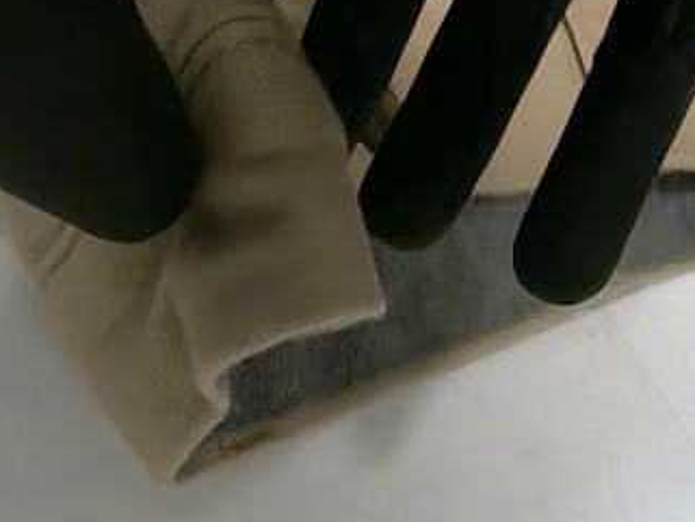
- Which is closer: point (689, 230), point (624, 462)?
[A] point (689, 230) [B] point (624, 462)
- B
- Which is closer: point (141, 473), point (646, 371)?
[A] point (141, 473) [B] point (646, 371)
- A
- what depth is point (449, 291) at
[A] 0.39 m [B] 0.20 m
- B
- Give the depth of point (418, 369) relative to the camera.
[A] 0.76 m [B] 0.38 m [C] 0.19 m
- C
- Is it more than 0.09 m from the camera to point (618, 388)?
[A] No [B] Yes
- B
